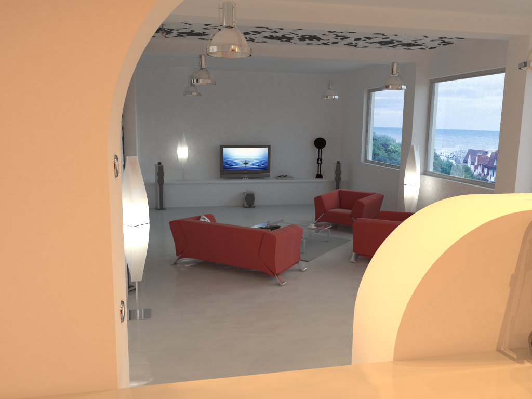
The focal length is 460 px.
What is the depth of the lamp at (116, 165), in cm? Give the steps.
Endpoints: (116, 155), (116, 177)
Physical size ~ 10.1 cm
Size in the image = 177 - 155 = 22 px
Distance = focal length * physical size / size in the image = 460 * 10.1 / 22 = 211.2 cm
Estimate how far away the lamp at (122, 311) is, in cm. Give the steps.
Endpoints: (122, 300), (122, 322)
Physical size ~ 10.5 cm
Size in the image = 322 - 300 = 22 px
Distance = focal length * physical size / size in the image = 460 * 10.5 / 22 = 219.5 cm
